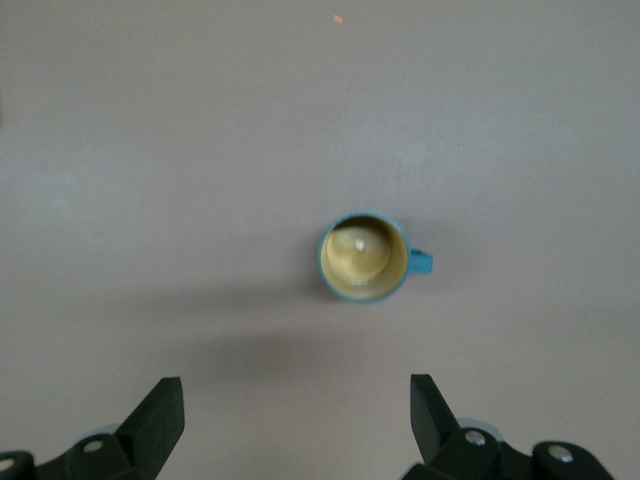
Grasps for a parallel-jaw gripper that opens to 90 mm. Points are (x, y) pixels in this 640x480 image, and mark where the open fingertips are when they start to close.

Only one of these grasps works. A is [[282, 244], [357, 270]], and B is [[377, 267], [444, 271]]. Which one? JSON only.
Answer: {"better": "B", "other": "slips"}

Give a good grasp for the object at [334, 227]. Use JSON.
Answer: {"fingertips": [[370, 268], [444, 284]]}

